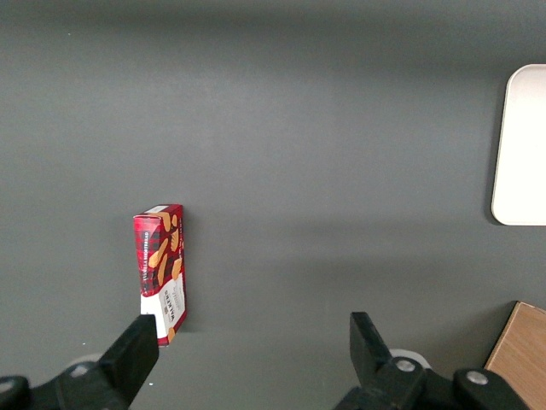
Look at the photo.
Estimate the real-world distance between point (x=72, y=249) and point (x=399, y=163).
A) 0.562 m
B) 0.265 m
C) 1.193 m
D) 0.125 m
A
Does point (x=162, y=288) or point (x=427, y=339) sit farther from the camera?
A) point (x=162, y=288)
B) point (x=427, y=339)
B
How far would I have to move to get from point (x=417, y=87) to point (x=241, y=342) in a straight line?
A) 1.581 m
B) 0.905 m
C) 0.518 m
C
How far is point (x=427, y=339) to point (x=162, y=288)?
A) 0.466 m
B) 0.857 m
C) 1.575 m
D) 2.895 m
A
